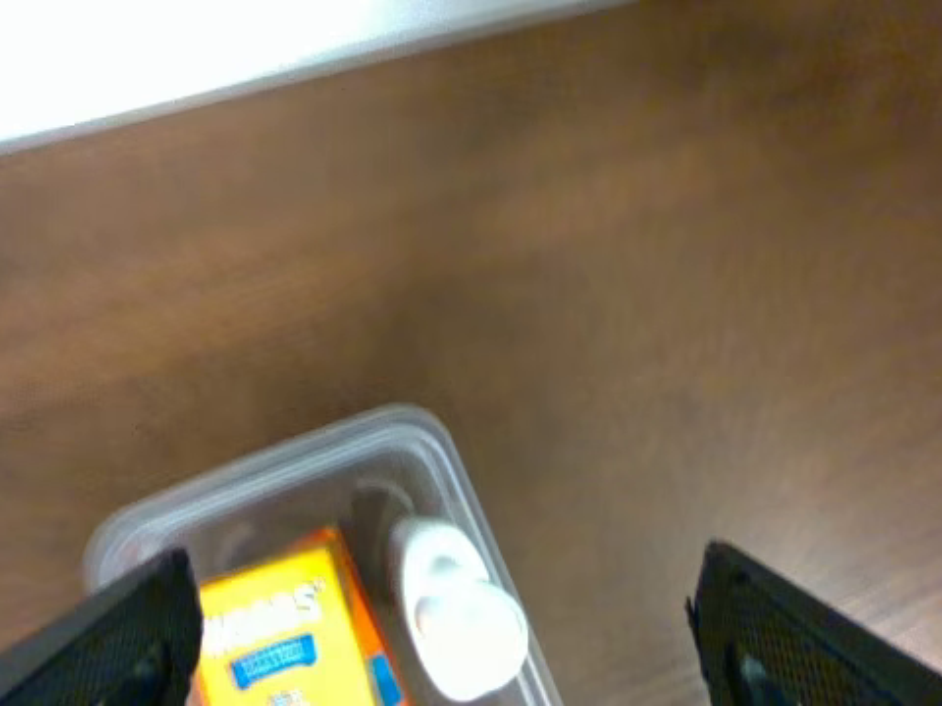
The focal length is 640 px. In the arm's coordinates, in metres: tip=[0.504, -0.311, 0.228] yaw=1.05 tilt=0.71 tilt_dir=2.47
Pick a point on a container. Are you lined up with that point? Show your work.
Container: pixel (362, 483)
Going straight down, the gripper lands at: (392, 531)
Error right in the image ≈ -0.017 m
Error up in the image ≈ 0.023 m
Image right, in the arm's axes = (cos(yaw), sin(yaw)) = (cos(1.05), sin(1.05)) = (0.498, 0.867)
Image up, in the arm's axes = (-sin(yaw), cos(yaw)) = (-0.867, 0.498)
Move = error right × image right + error up × image up = -0.017 × (0.498, 0.867) + 0.023 × (-0.867, 0.498) = (-0.028, -0.003) m
New position = tip + move = (0.504, -0.311) + (-0.028, -0.003) = (0.476, -0.314) m
Distance to move = √((-0.028)² + (-0.003)²) = 0.028 m
Lined up (within 0.02 m)? 0.028 ≥ 0.02, so no
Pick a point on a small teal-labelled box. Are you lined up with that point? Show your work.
Small teal-labelled box: pixel (287, 655)
Going straight down, the gripper lands at: (392, 531)
Error right in the image ≈ -0.039 m
Error up in the image ≈ -0.041 m
Image right, in the arm's axes = (cos(yaw), sin(yaw)) = (cos(1.05), sin(1.05)) = (0.498, 0.867)
Image up, in the arm's axes = (-sin(yaw), cos(yaw)) = (-0.867, 0.498)
Move = error right × image right + error up × image up = -0.039 × (0.498, 0.867) + (-0.041) × (-0.867, 0.498) = (0.016, -0.054) m
New position = tip + move = (0.504, -0.311) + (0.016, -0.054) = (0.520, -0.365) m
Distance to move = √(0.016² + (-0.054)²) = 0.056 m
Lined up (within 0.02 m)? 0.056 ≥ 0.02, so no
